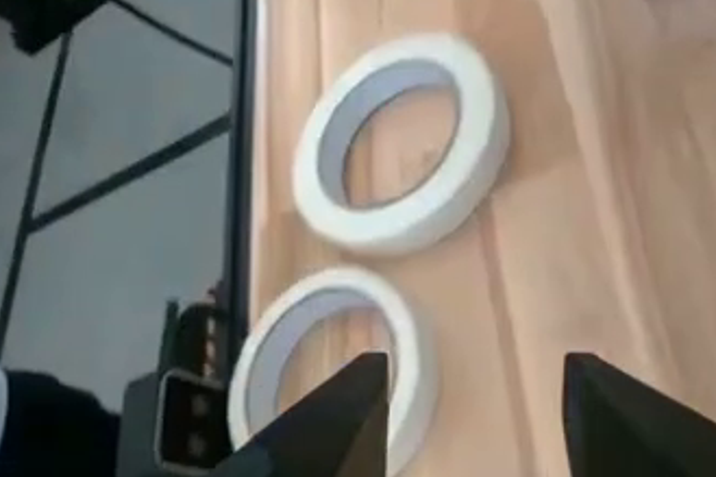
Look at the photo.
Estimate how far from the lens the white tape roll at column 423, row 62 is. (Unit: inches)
Approximately 13.6 in.
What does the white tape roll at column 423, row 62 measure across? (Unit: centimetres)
Maybe 11.0 cm.
